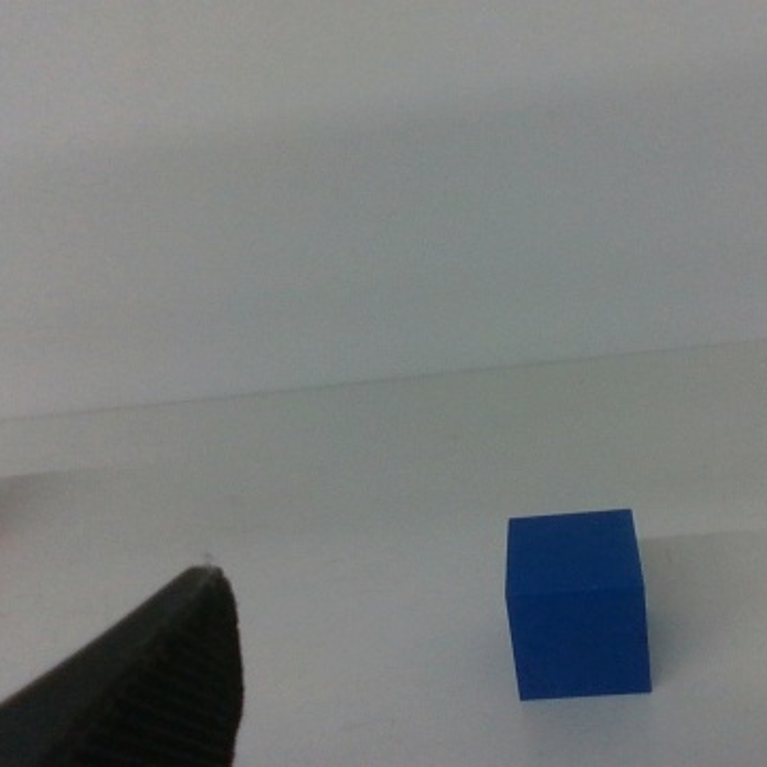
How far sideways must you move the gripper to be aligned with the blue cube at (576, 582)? Right by 2.7 cm.
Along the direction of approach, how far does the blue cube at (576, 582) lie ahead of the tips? 19.6 cm.
